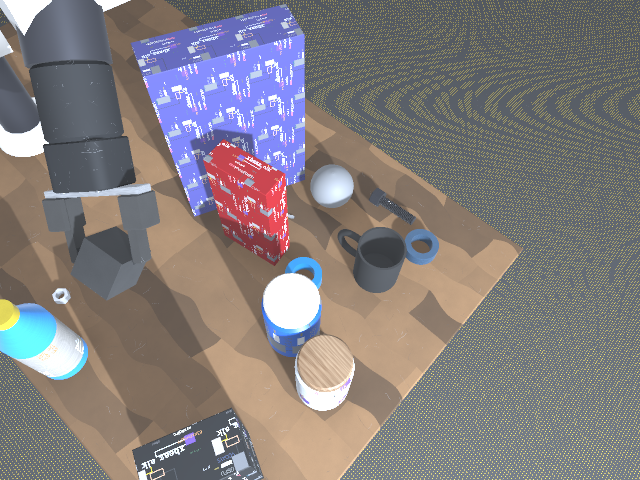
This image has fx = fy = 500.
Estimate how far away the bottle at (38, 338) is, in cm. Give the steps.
True size ≈ 6.4 cm
Edges: (25, 364), (51, 315)
Size in pixels = √((51 − 25)² + (364 − 315)²) = 55 px
Depth = focal length × true size / size in pixels = 500 × 6.4 / 55 = 58.2 cm
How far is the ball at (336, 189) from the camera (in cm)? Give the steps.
True size ≈ 6.4 cm
Edges: (317, 170), (347, 201)
Size in pixels = √((347 − 317)² + (201 − 170)²) = 43 px
Depth = focal length × true size / size in pixels = 500 × 6.4 / 43 = 74.4 cm
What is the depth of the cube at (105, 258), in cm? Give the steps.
True size ≈ 5.7 cm
Edges: (82, 242), (136, 281)
Size in pixels = √((136 − 82)² + (281 − 242)²) = 67 px
Depth = focal length × true size / size in pixels = 500 × 5.7 / 67 = 42.5 cm
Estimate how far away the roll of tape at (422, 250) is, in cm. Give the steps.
True size ≈ 5.4 cm
Edges: (422, 229), (422, 264)
Size in pixels = 264 − 229 = 35 px
Depth = focal length × true size / size in pixels = 500 × 5.4 / 35 = 77.1 cm
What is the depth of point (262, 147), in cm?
70.5
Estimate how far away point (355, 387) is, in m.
0.656
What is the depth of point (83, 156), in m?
0.377
